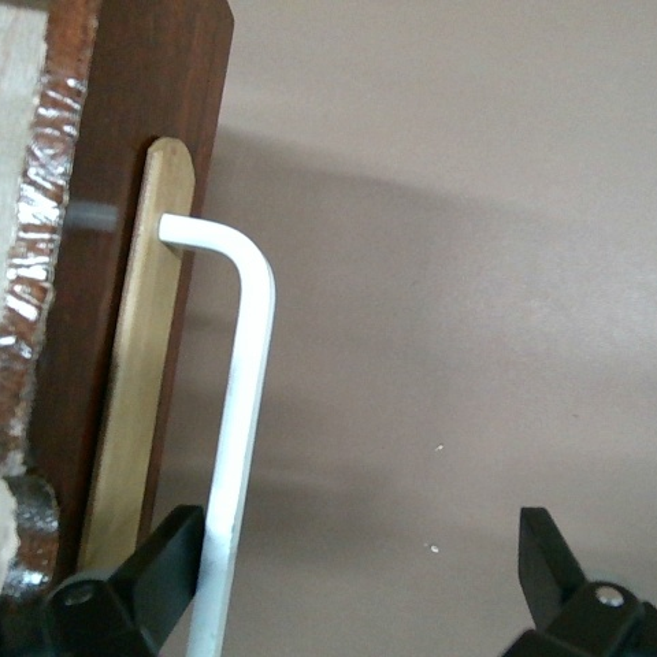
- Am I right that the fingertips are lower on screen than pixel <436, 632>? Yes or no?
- no
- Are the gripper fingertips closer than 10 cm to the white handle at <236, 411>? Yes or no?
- yes
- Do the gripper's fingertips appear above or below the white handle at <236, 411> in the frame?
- below
